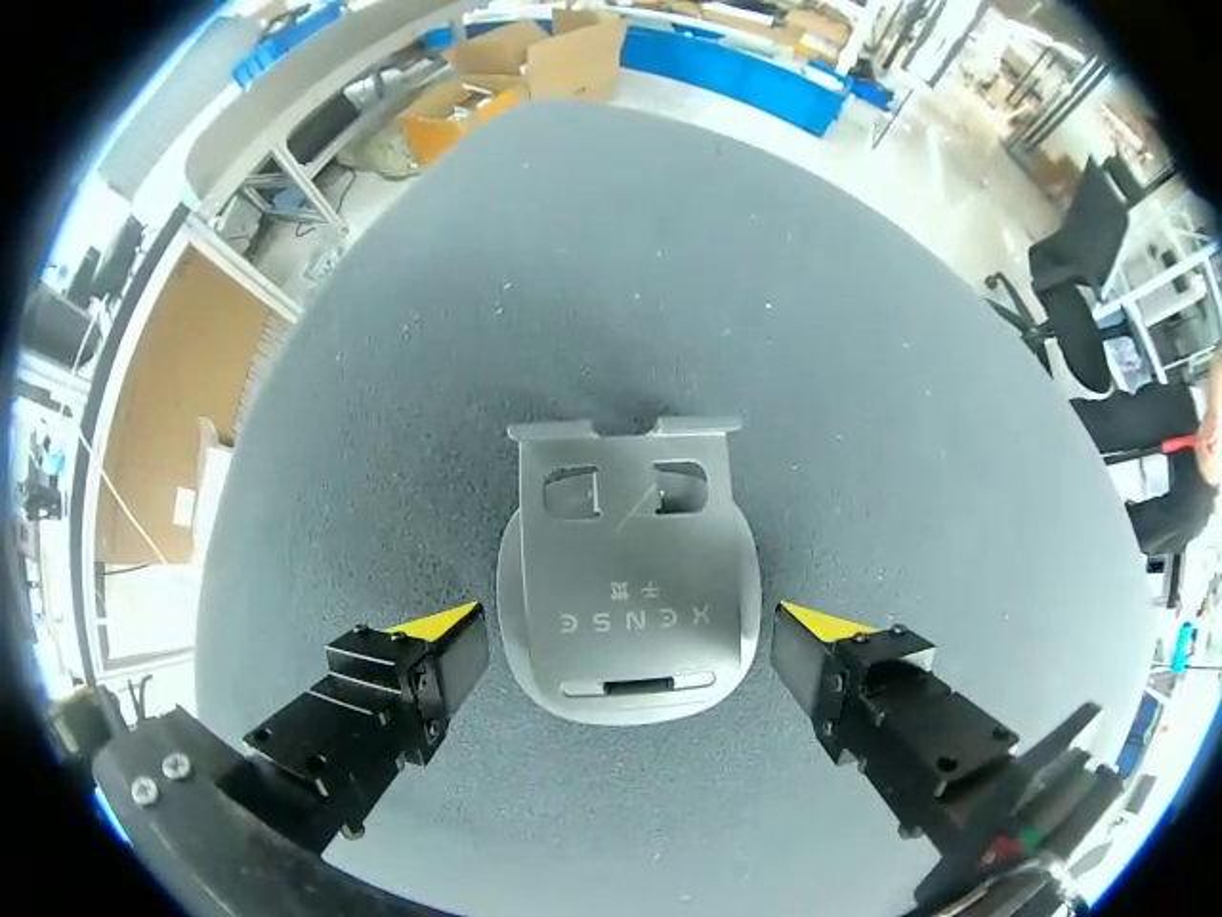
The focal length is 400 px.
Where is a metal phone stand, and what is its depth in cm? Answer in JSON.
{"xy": [627, 610], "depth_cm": 10.3}
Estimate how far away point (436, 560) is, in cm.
12.3
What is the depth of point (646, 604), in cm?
10.4
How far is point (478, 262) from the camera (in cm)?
14.0
